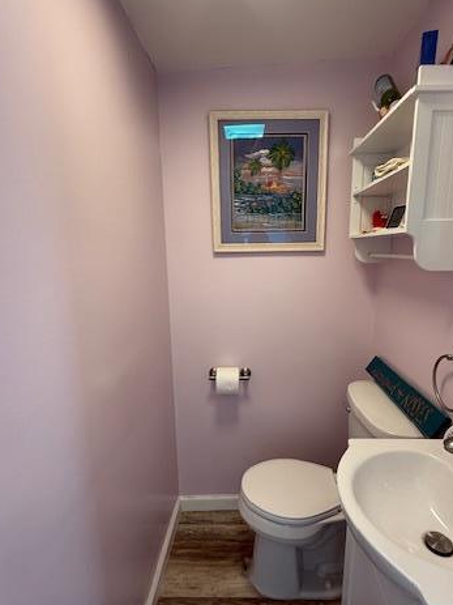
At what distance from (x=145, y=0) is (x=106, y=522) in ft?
5.56

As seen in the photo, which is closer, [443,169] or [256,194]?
[443,169]

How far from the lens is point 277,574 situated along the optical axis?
4.39 ft

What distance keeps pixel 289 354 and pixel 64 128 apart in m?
1.33

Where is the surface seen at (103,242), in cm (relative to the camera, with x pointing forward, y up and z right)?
(104, 17, -36)

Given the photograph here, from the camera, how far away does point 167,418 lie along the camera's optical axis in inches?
66.6

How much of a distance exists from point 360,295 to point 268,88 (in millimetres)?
1067

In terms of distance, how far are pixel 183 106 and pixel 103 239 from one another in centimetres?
93

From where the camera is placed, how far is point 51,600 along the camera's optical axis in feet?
2.33

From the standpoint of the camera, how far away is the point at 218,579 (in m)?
1.47

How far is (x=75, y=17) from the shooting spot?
3.01 ft

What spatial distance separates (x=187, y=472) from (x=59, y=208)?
161 centimetres

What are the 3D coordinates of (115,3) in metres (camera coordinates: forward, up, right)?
(1.19, 0.98, -0.36)

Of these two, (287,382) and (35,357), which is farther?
(287,382)

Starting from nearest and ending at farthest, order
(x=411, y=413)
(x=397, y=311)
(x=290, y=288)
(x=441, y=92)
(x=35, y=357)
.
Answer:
(x=35, y=357), (x=441, y=92), (x=411, y=413), (x=397, y=311), (x=290, y=288)

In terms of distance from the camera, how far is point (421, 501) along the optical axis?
85cm

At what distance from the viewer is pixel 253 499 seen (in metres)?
1.32

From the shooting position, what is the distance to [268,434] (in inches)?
70.9

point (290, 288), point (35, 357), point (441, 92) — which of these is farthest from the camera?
point (290, 288)

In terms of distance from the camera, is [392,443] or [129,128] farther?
[129,128]

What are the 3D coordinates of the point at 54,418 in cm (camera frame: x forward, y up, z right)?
(75, -26, -38)

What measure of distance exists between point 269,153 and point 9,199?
1232 mm

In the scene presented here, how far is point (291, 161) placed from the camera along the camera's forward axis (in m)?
1.59
